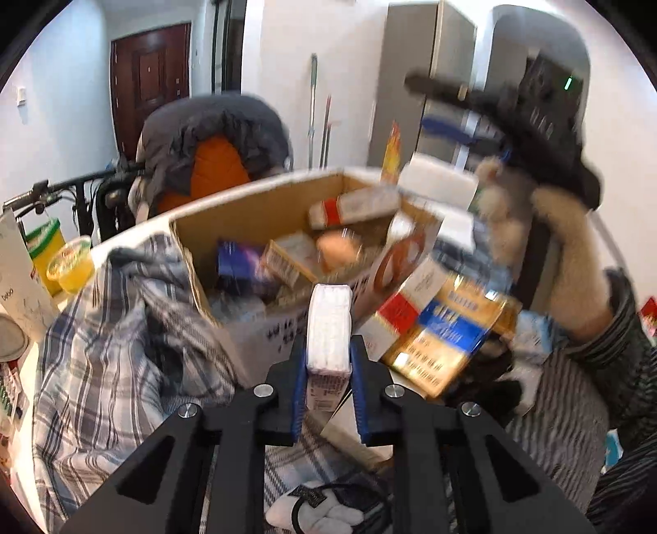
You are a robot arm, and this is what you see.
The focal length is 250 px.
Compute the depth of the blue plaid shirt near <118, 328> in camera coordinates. 7.3 inches
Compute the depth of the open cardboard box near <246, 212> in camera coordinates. 8.9 inches
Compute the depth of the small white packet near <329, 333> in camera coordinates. 4.4 inches
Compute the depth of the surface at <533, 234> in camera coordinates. 5.8 inches
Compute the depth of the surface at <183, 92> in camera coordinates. 96.2 inches
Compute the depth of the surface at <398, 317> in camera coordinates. 6.2 inches
